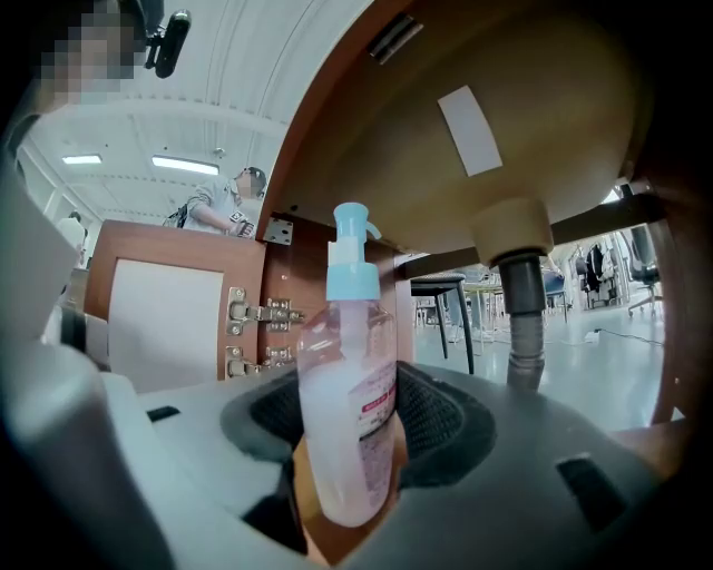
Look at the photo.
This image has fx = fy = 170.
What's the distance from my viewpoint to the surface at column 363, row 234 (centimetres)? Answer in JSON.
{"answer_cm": 8.7}
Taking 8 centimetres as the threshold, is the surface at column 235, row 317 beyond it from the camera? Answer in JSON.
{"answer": true}
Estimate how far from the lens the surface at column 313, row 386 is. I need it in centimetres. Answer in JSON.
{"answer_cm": 6.7}
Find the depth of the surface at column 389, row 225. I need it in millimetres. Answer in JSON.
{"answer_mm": 198}
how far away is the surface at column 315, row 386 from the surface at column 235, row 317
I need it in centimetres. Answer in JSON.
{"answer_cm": 18.1}
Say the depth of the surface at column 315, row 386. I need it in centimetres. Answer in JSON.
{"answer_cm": 6.6}
